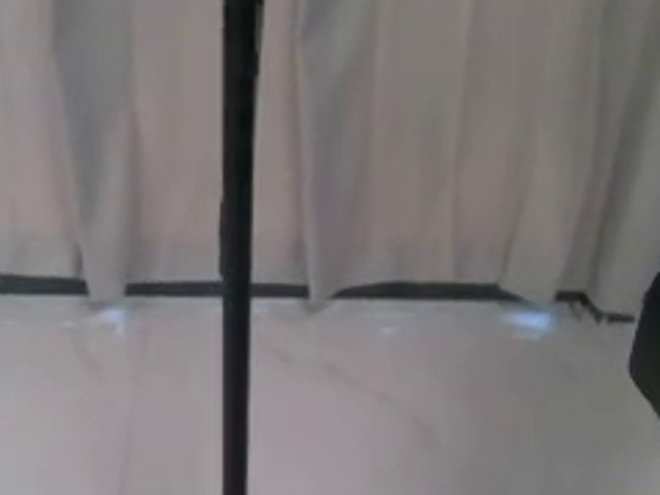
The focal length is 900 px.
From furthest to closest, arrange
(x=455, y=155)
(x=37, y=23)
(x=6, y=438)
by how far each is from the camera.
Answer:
(x=455, y=155)
(x=37, y=23)
(x=6, y=438)

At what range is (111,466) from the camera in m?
1.19

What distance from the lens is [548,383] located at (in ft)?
4.88

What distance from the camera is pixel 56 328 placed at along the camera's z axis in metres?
1.46

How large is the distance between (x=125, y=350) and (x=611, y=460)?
762 mm

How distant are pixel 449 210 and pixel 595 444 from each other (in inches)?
19.66

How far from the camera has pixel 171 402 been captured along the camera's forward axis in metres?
1.33

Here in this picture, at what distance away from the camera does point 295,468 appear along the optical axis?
123.7cm

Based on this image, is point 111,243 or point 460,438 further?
point 111,243

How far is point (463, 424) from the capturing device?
136.6 centimetres

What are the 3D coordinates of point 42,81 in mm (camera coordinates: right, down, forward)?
(-471, -271, 1450)

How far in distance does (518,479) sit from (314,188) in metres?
0.60

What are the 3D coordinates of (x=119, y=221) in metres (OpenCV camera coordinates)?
(-0.369, -0.044, 1.548)

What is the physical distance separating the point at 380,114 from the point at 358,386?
47.0 cm

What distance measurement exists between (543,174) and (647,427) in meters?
0.47

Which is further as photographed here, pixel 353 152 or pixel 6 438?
pixel 353 152

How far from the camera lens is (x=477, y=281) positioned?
171.6 cm

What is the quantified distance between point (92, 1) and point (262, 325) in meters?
0.60

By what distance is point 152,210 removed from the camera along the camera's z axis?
62.62 inches

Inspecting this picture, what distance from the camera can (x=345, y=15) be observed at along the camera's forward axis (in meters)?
1.48

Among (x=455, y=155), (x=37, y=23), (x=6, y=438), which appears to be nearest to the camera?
(x=6, y=438)

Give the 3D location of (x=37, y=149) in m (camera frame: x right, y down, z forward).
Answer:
(-0.502, -0.166, 1.507)

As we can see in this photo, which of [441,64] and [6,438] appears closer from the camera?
[6,438]
